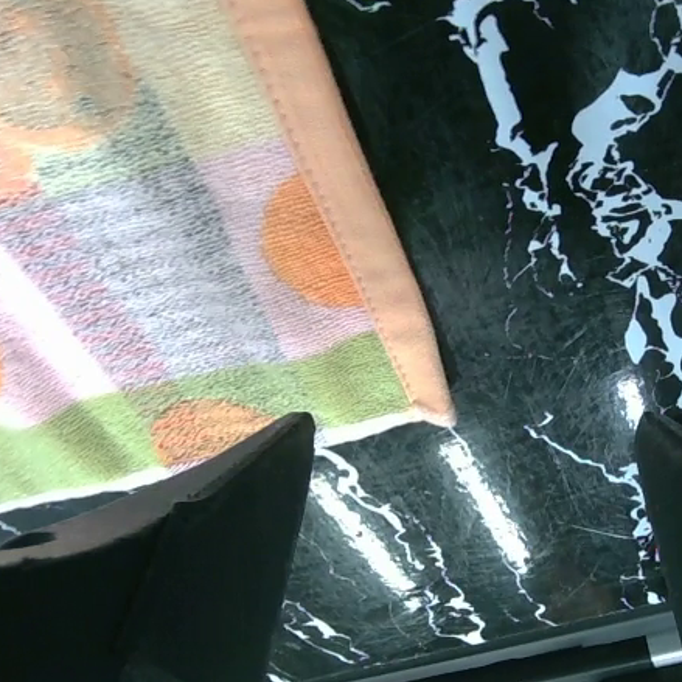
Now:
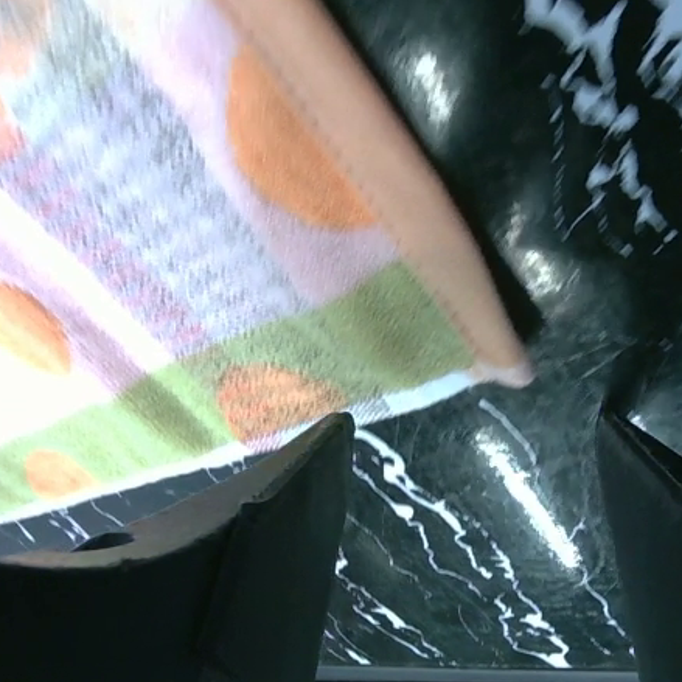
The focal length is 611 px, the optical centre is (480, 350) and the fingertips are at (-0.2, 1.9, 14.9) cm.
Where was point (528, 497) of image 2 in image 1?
[463, 490]
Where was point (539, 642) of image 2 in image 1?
[460, 623]
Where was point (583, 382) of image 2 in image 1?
[513, 391]
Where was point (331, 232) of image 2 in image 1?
[324, 308]
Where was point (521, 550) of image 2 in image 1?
[452, 539]
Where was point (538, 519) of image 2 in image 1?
[469, 508]
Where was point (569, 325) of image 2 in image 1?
[505, 349]
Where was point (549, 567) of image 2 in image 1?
[474, 550]
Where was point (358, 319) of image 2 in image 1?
[326, 371]
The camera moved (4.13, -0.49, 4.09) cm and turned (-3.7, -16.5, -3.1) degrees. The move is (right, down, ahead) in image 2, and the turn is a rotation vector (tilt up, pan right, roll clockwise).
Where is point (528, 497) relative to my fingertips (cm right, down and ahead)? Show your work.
Match in image 1: (463, 490)
Lens distortion: small
Without the rotation = (463, 490) rotated by (3.7, 16.5, 3.1) degrees = (635, 456)
Shift in x = 635 - 528 = 107 px
Pixels from centre = 635 - 480 = 155 px
Depth = (focal length * move right - pixels from centre * move ahead) / shift = (611 * 4.13 - 155 * 4.09) / 107 = (2523.43 - 633.95) / 107 = 1889.48 / 107 = 17.7 cm
Right of the camera = (x - centre x) * depth / focal length = (528 - 480) * 17.7 / 611 = 1.4 cm
Down from the camera = (y - centre y) * depth / focal length = (497 - 350) * 17.7 / 611 = 4.3 cm
From the fingertips = (right, down, depth) - fingertips = (1.4, 4.3, 17.7) - (-0.2, 1.9, 14.9) = (1.6, 2.4, 2.8) cm
Between the fingers? no
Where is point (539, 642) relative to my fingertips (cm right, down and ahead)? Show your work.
Match in image 1: (460, 623)
Lens distortion: small
Without the rotation = (460, 623) rotated by (3.7, 16.5, 3.1) degrees = (624, 587)
Shift in x = 624 - 539 = 85 px
Pixels from centre = 624 - 480 = 144 px
Depth = (focal length * move right - pixels from centre * move ahead) / shift = (611 * 4.13 - 144 * 4.09) / 85 = (2523.43 - 588.96) / 85 = 1934.47 / 85 = 22.8 cm
Right of the camera ~ 2.2 cm
Down from the camera ~ 11.0 cm
From the fingertips = (right, down, depth) - fingertips = (2.2, 11.0, 22.8) - (-0.2, 1.9, 14.9) = (2.4, 9.1, 7.9) cm
Between the fingers? no
